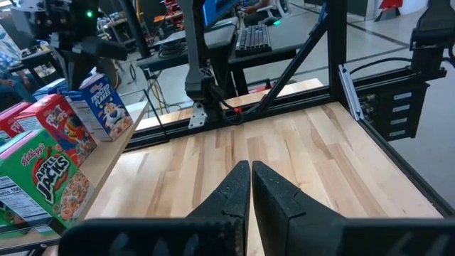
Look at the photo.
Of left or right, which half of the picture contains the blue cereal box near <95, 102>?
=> Left
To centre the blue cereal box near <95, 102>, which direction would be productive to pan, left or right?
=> Left
